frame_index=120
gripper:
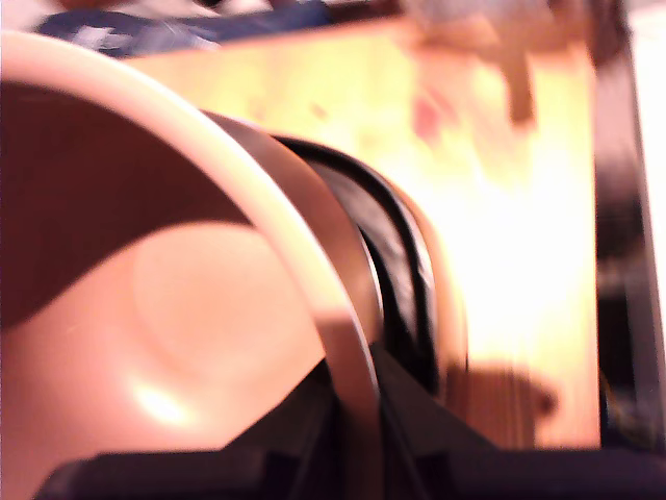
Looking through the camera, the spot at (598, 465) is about 5.4 centimetres away.
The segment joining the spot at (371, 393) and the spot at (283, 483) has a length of 3.6 centimetres.
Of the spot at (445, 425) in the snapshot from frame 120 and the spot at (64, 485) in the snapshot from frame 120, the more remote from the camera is the spot at (445, 425) in the snapshot from frame 120.
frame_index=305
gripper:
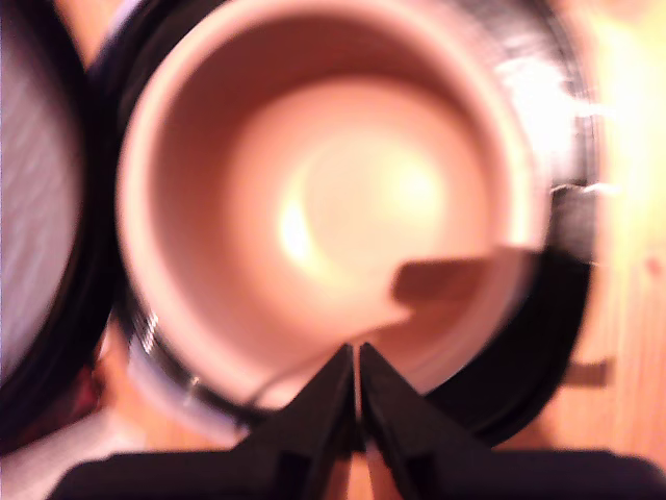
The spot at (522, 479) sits 5.3 centimetres from the camera.
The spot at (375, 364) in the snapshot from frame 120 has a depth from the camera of 11.6 centimetres.
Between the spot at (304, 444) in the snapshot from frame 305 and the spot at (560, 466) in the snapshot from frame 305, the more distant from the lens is the spot at (304, 444) in the snapshot from frame 305.
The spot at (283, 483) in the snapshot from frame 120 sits 6.8 centimetres from the camera.
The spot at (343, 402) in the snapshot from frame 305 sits 10.4 centimetres from the camera.
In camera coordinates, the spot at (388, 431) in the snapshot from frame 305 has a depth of 8.6 centimetres.
